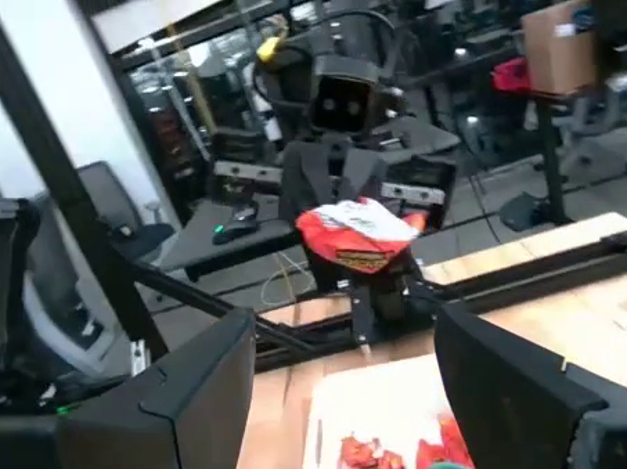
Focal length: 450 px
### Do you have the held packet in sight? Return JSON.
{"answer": true}

